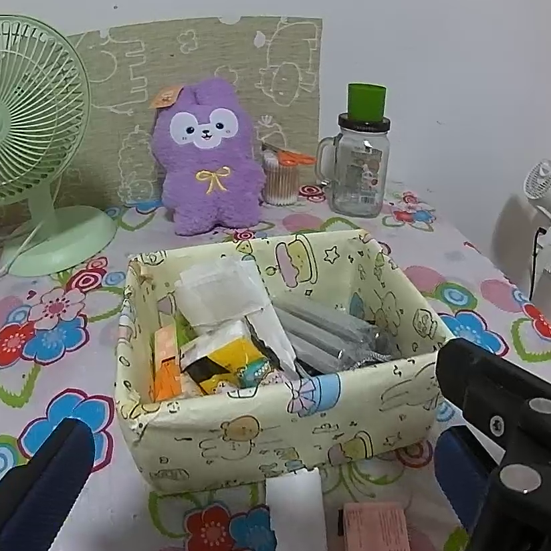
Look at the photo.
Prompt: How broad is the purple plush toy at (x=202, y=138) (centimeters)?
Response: 11.8 cm

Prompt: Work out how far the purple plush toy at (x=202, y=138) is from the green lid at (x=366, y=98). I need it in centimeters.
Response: 21.8 cm

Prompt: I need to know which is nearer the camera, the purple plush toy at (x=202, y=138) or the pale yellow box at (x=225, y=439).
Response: the pale yellow box

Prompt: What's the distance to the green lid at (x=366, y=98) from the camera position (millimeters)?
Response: 474 mm

